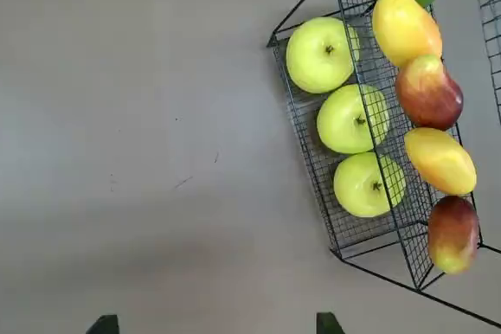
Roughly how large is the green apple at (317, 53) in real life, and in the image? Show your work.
Actual size ≈ 10.5 cm
Opposite edges: (310, 20), (325, 92)
Size in the image = √((325 − 310)² + (92 − 20)²) = 74 px
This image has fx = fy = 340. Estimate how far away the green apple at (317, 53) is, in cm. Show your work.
Distance = focal length × actual size / size in the image = 340 × 10.5 / 74 = 48.2 cm
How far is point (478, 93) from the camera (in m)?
0.596
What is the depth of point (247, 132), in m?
0.598
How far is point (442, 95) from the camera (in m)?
0.389
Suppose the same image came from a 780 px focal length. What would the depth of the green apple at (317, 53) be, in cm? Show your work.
Distance = focal length × actual size / size in the image = 780 × 10.5 / 74 = 110.7 cm
